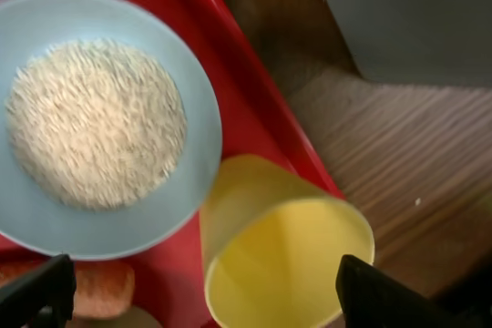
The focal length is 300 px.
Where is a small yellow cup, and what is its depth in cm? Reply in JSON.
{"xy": [290, 246], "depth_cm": 18.0}
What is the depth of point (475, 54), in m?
0.117
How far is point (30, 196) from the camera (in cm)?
15.8
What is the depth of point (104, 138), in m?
0.161
